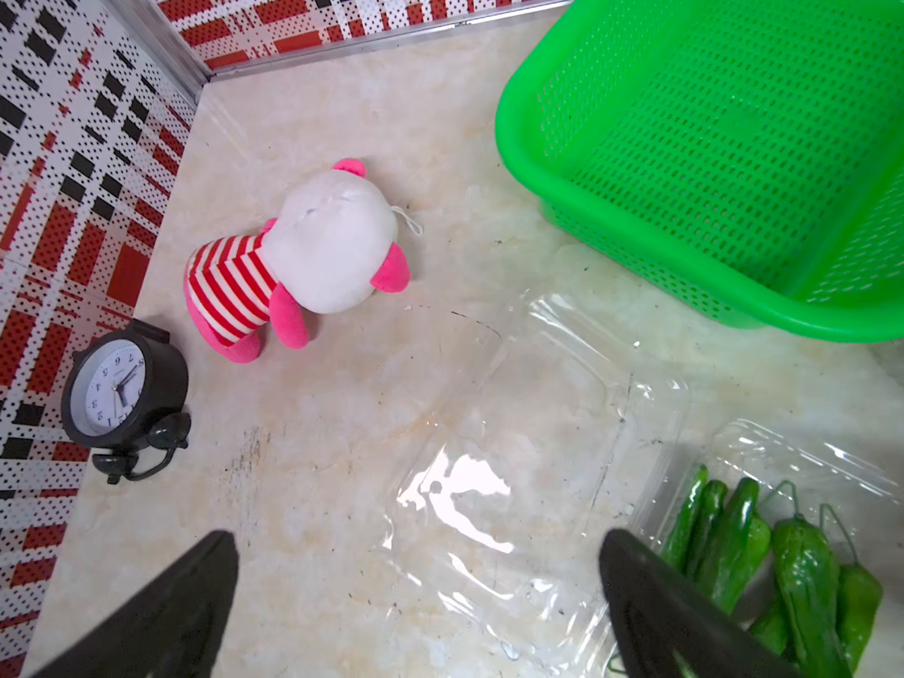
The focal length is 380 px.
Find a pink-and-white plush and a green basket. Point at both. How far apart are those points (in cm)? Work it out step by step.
Pink-and-white plush: pixel (324, 255), depth ≈ 29.9 cm
Green basket: pixel (731, 137), depth ≈ 31.6 cm
Gap across the image ≈ 34.9 cm
Depth gap = 31.6 − 29.9 = 1.7 cm
Distance = √(gap across the image² + depth gap²) = √(34.9² + 1.7²) = 34.9 cm
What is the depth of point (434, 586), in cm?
27.5
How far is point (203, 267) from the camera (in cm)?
31.4
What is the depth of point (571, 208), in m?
0.237
